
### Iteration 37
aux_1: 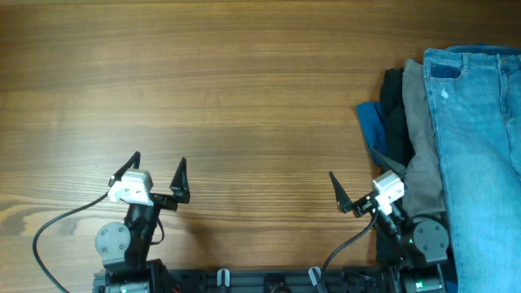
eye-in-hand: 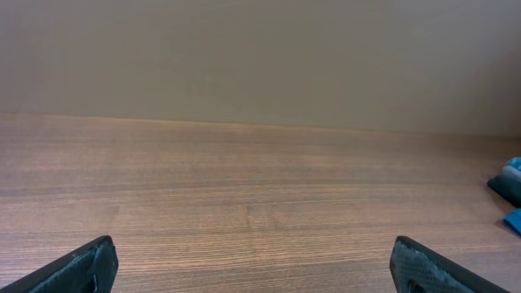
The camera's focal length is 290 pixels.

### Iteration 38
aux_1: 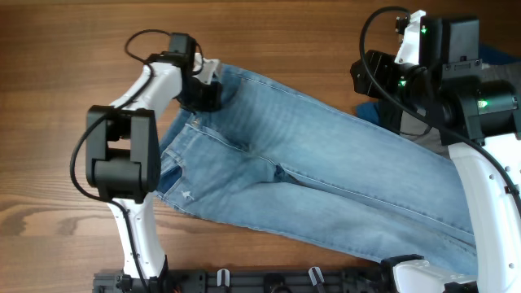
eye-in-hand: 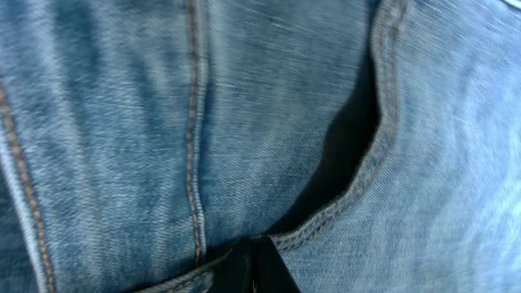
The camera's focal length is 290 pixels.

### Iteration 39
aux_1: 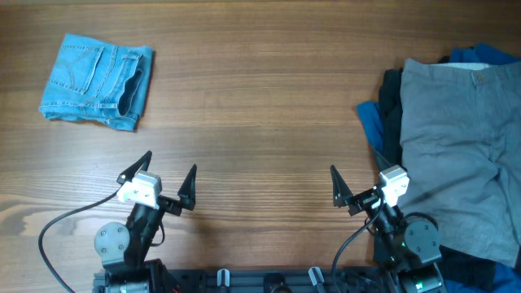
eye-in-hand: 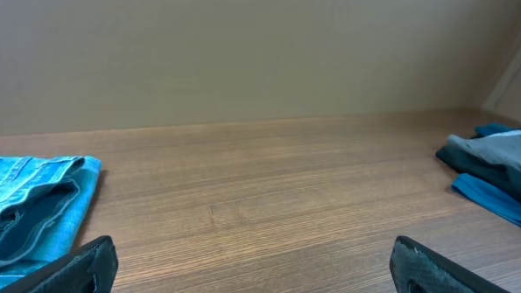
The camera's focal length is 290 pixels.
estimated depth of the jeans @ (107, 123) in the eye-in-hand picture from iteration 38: 76 millimeters
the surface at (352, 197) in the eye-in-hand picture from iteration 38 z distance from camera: 117 millimeters
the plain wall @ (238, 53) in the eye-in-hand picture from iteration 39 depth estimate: 576 millimeters
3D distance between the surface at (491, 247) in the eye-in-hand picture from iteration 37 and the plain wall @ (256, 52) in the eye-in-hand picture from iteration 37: 487 millimeters
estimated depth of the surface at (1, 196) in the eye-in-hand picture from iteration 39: 288 millimeters
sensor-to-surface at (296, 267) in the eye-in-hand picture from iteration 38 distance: 110 millimeters
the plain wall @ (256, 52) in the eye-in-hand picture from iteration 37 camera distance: 561 millimeters
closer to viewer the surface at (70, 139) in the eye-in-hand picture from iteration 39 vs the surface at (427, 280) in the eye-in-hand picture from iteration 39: the surface at (427, 280) in the eye-in-hand picture from iteration 39
